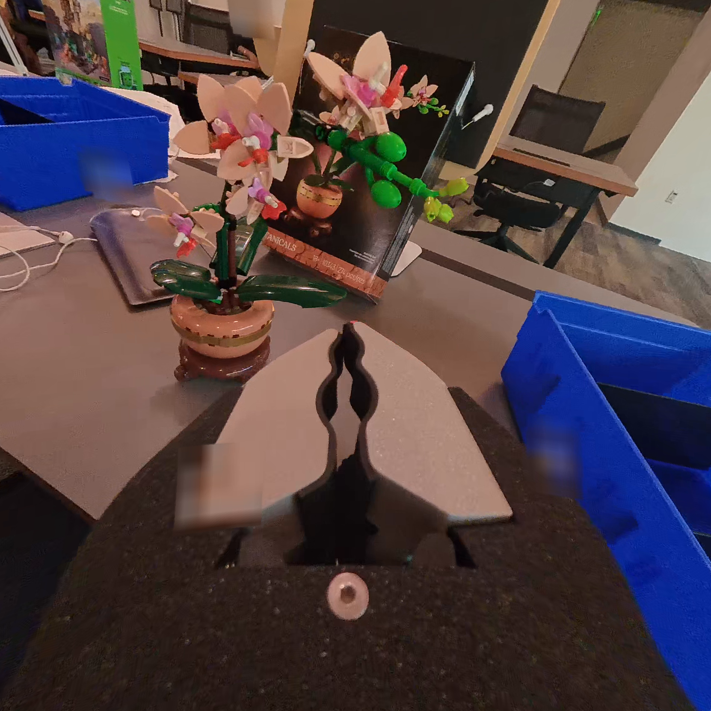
camera to the surface at (169, 341) distance pls
Tell me briefly.
33.7 cm from the camera.

What's the additional depth of the surface at (605, 6) compared with the surface at (34, 9)? Answer in a sentence.
The surface at (605, 6) sits 159.2 cm further back.

Estimate the real-world distance between the surface at (605, 6) and the surface at (490, 103). Tell me briefly.
roughly 652.0 cm

Estimate how far from the lens the surface at (666, 614) is. Tell me briefly.
16.8 cm or so.

the depth at the surface at (314, 58)? Tell me briefly.
About 13.4 cm.

how far away is the surface at (314, 58) from the surface at (441, 318)
Answer in a sentence.
I'd say 37.5 cm.

From the camera, how far is the surface at (441, 318)? Answer in a sentence.
I'd say 47.8 cm.

